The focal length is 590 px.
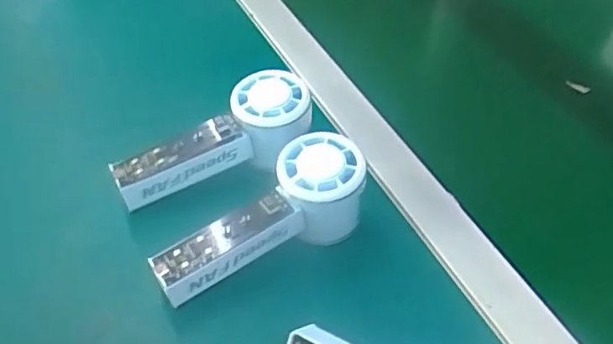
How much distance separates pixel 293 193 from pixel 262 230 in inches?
1.21

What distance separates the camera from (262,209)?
377 mm

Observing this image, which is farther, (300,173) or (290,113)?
(290,113)

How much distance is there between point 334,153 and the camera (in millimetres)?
385

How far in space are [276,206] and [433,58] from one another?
1185 mm

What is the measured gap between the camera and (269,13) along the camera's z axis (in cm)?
64.3

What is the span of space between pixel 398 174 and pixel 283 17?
0.252 m

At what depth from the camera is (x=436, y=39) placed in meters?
1.408

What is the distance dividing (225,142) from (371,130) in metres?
0.131

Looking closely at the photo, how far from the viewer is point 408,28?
4.829 feet

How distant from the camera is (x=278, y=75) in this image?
17.39 inches

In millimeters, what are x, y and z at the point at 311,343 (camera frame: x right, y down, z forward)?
(3, 94, 322)

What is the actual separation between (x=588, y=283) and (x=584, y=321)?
91mm

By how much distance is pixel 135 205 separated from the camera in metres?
0.419

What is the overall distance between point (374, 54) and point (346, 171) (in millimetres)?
1240

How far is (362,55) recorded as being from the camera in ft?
5.171

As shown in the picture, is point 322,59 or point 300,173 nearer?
point 300,173

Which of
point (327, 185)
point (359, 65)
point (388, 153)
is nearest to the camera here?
point (327, 185)

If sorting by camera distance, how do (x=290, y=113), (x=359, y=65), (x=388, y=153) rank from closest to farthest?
(x=290, y=113)
(x=388, y=153)
(x=359, y=65)

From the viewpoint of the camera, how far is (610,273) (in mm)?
1168

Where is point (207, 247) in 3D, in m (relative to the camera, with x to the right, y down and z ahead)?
(-0.061, 0.047, 0.362)

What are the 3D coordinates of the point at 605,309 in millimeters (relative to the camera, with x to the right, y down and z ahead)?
(604, 277, 1186)

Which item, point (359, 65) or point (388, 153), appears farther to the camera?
point (359, 65)
